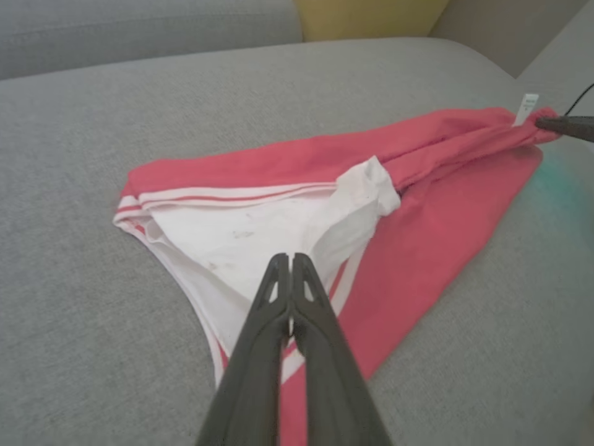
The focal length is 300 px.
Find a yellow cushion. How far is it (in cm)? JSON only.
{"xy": [335, 19], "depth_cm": 53.3}
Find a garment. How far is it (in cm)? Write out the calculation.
Location: (299, 196)
Endpoints: (329, 135), (370, 374)
Size in the image = √((370 − 329)² + (374 − 135)²) = 242 px
Physical size ≈ 17.2 cm
Depth = focal length × physical size / size in the image = 300 × 17.2 / 242 = 21.3 cm
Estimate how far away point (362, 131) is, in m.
0.265
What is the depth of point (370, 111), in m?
0.312
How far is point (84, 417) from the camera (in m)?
0.135
